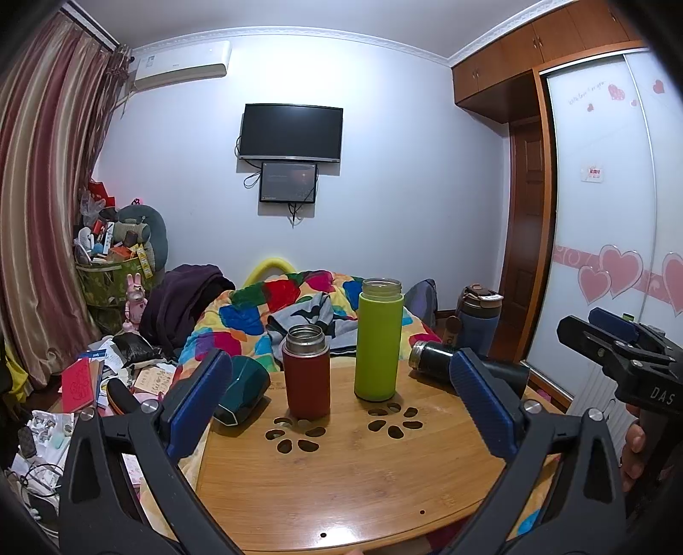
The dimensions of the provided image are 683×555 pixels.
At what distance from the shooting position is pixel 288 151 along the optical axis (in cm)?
168.9

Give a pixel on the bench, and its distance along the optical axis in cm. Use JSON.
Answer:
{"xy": [350, 469], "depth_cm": 23.6}

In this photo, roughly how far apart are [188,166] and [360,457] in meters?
2.06

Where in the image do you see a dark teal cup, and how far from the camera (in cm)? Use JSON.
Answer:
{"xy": [240, 394], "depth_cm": 29.4}

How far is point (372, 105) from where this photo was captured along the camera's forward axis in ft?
5.80

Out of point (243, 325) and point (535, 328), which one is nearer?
point (243, 325)

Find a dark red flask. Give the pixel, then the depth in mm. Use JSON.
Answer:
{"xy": [307, 377], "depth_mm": 303}

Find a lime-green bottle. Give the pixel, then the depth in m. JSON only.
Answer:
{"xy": [379, 339], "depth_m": 0.345}

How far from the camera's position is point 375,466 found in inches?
9.42

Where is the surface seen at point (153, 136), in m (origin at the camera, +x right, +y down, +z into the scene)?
(-1.486, -1.101, 1.451)

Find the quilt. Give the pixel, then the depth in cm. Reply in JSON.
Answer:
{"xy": [255, 316], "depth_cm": 88.0}

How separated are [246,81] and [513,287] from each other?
9.743 ft

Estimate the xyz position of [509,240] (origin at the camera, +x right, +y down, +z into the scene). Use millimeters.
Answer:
(1657, -358, 2198)

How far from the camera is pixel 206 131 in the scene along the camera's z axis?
156.1cm

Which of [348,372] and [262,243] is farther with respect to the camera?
[262,243]

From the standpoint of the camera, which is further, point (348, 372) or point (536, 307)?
point (536, 307)

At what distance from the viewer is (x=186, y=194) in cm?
164.7

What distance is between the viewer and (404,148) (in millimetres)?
1910

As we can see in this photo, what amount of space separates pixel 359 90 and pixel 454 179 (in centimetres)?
111.7

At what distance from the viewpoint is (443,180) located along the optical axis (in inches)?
80.52

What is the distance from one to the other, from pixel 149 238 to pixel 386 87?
2.18 m

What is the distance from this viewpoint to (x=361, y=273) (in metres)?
2.10
